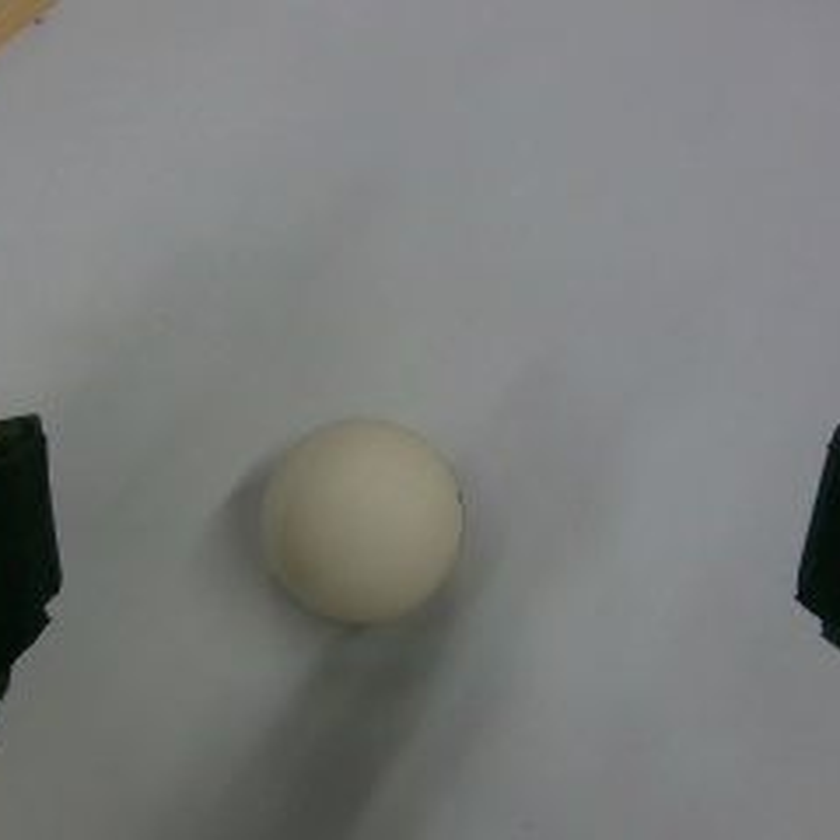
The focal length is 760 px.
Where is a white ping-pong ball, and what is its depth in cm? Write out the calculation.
Location: (362, 519)
Edge pixels: (260, 523), (463, 523)
Size in the image = 463 - 260 = 203 px
Actual size: about 3.9 cm
Distance from the camera = focal length * actual size / size in the image = 760 * 3.9 / 203 = 14.6 cm
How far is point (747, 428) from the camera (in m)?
0.189
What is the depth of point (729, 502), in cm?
18.1
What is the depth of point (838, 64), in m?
0.240
